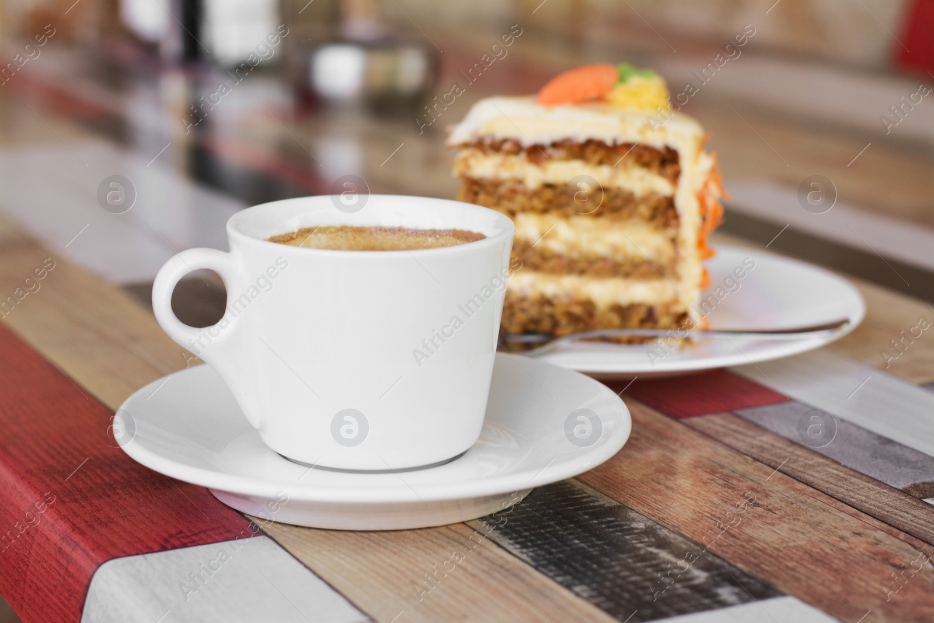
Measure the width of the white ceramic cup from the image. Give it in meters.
0.077 metres
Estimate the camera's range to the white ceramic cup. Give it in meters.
0.427 metres
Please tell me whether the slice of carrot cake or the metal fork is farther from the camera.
the slice of carrot cake
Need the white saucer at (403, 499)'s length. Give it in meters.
0.141 metres
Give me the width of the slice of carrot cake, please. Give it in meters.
0.091 metres
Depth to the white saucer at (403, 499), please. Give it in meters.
0.405 metres
